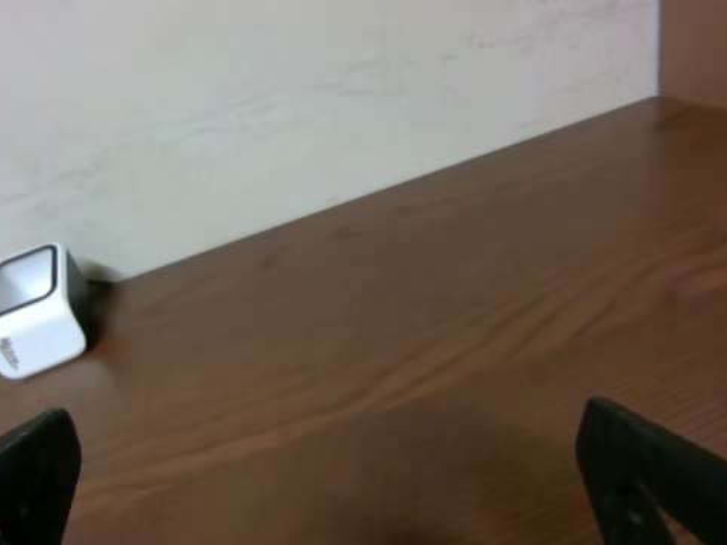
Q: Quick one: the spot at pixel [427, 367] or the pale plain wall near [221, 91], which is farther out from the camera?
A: The pale plain wall near [221, 91].
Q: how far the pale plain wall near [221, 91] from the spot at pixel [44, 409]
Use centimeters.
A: ~35.6 cm.
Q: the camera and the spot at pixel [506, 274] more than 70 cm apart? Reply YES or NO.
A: NO.
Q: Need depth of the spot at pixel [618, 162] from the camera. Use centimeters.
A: ~52.0 cm.
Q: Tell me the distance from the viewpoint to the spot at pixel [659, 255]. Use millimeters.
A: ~383 mm.
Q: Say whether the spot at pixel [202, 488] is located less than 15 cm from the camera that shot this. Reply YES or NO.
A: NO.
